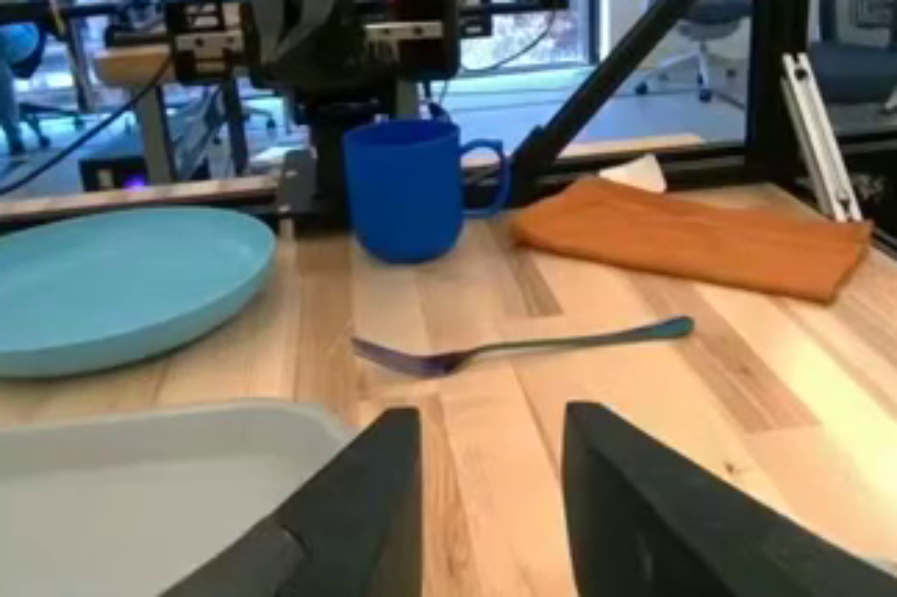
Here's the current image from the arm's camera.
How far laterally do the gripper fingers have to travel to be aligned with the fork (mm)?
=> left: 7 mm
How far forward must the end effector still travel before its fingertips come level with the fork (mm)?
=> 385 mm
